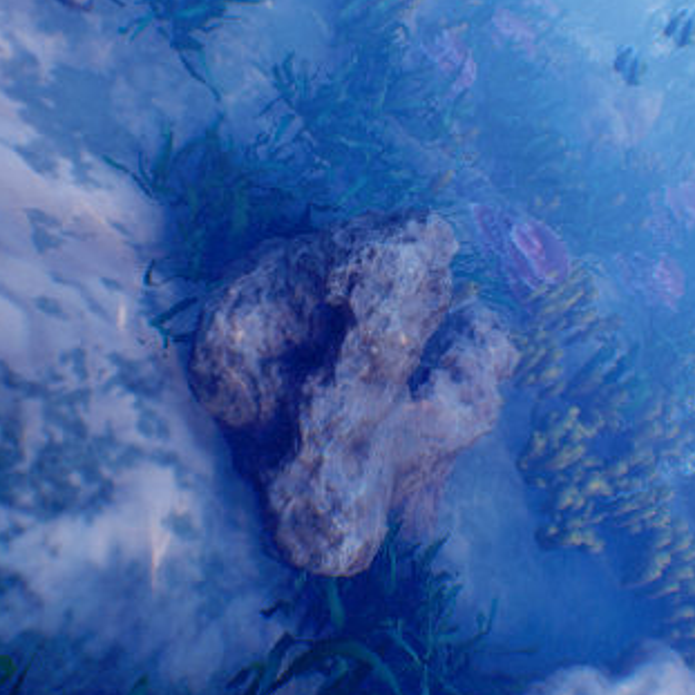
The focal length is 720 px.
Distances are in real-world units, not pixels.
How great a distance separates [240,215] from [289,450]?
2198 millimetres

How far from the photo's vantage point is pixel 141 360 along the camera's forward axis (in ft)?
18.6

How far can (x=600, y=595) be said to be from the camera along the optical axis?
8168mm

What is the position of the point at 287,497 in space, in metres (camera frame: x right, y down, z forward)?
(-0.41, 1.02, 5.26)

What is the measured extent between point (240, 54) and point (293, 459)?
5265 mm

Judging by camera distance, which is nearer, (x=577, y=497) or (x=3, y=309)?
(x=3, y=309)

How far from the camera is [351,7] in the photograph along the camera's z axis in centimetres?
890

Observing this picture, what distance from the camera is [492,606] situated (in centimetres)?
692

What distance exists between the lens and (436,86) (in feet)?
32.3

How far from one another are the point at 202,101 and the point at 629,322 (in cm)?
790

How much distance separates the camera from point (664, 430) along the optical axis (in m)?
9.93

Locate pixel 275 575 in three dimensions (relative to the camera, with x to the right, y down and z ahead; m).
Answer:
(-0.51, 1.65, 5.63)

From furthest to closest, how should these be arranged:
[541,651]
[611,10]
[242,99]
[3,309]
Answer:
[611,10]
[242,99]
[541,651]
[3,309]

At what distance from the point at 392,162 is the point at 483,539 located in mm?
4655

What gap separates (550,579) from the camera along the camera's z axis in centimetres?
784

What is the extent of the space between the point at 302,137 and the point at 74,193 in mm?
3110

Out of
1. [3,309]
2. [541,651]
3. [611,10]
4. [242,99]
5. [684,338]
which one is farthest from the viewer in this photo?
[611,10]

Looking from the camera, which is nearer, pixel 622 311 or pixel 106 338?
pixel 106 338

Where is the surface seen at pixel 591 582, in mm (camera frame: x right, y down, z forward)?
(2731, 2545, 8187)

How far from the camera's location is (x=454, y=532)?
23.9 ft

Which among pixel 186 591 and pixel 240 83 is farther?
pixel 240 83

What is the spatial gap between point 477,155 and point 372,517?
7014 millimetres

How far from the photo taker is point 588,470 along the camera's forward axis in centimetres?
869
